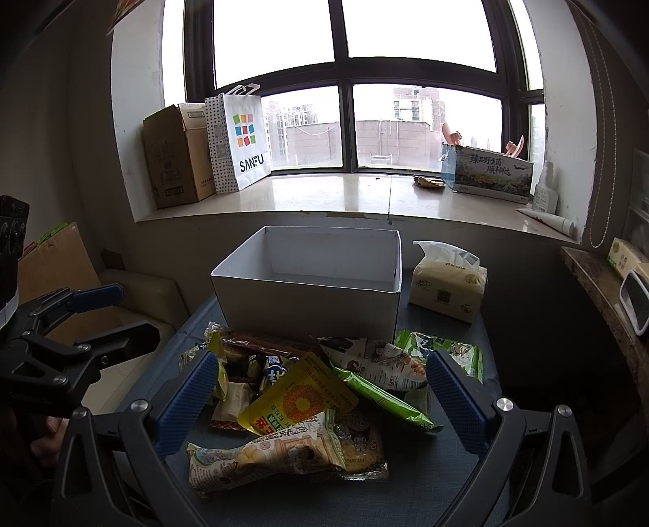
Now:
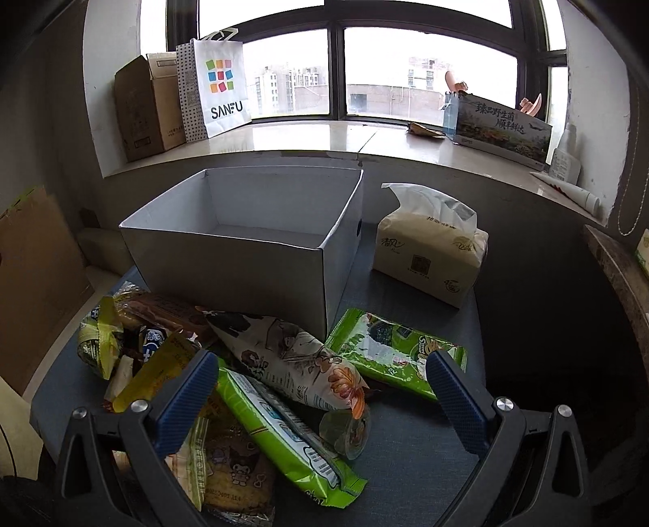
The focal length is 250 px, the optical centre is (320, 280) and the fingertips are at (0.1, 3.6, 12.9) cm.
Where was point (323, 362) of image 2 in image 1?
[405, 358]
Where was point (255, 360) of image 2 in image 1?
[356, 367]
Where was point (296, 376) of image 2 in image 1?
[388, 371]
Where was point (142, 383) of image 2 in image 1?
[273, 395]
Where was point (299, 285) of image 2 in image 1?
[379, 315]
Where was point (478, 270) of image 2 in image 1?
[482, 296]
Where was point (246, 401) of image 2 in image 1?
[368, 387]
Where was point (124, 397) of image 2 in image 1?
[251, 411]
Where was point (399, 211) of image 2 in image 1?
[425, 260]
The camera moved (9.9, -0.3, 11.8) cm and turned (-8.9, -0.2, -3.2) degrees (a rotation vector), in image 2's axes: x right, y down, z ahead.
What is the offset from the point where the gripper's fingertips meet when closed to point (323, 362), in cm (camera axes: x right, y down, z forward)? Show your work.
In image 1: (405, 358)
Lens distortion: too large to triangulate
Depth by eye ≈ 17.6 cm
Right of the camera ≈ 0.3 cm
Down from the camera ≈ 6.0 cm
Offset = (right, down, depth) - fingertips = (0.3, 6.0, 17.6) - (0.1, 3.6, 12.9) = (0.2, 2.4, 4.7) cm
Between the fingers? no
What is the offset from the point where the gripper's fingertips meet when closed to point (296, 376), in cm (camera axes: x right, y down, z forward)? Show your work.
In image 1: (388, 371)
Lens distortion: too large to triangulate
Depth by eye ≈ 18.4 cm
Right of the camera ≈ -1.8 cm
Down from the camera ≈ 7.5 cm
Offset = (right, down, depth) - fingertips = (-1.8, 7.5, 18.4) - (0.1, 3.6, 12.9) = (-1.9, 3.9, 5.5) cm
Between the fingers? no
